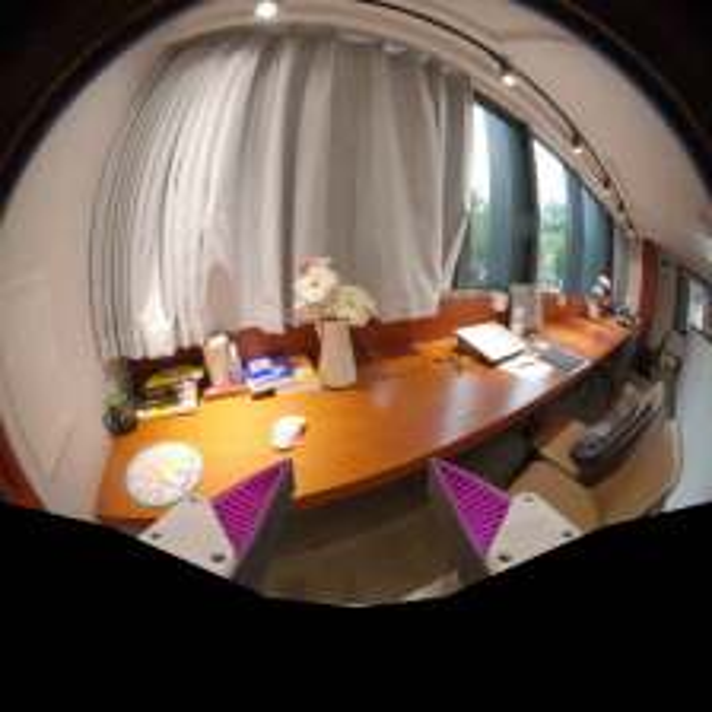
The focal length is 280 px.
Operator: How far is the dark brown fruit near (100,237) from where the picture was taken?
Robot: There isn't a dark brown fruit in this view.
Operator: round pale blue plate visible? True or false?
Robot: true
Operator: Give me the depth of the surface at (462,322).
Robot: about 52.4 inches
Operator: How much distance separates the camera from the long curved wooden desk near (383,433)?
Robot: about 26.3 inches
